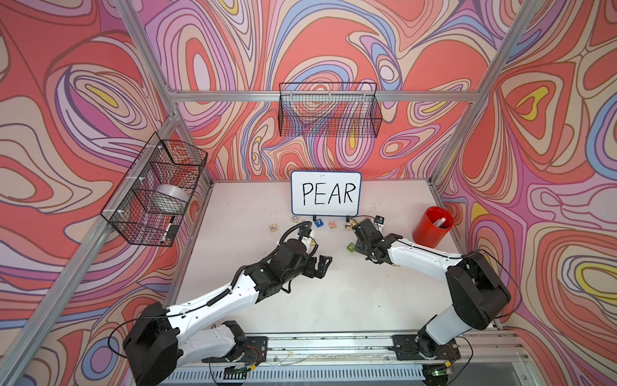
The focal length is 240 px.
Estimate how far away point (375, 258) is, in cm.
68.4
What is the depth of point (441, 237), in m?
0.932
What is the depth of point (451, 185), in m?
1.117
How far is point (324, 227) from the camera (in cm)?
104.9
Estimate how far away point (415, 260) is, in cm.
56.4
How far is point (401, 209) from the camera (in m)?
1.116
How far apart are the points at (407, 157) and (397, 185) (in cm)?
15.8
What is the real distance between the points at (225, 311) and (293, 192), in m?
0.608
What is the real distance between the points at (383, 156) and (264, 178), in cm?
61.7
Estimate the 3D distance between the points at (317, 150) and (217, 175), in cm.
54.2
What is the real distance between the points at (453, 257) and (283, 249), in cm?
38.4
